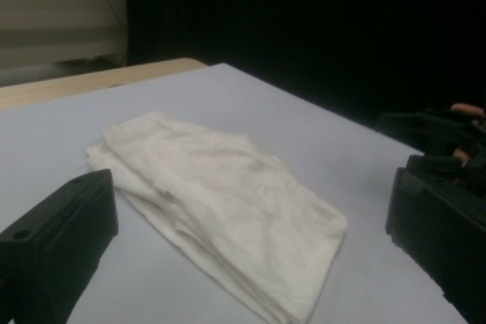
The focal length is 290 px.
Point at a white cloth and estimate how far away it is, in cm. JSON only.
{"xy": [218, 195], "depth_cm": 27.7}
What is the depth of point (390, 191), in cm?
38.2
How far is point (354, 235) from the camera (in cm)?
30.2
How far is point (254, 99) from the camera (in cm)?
53.0
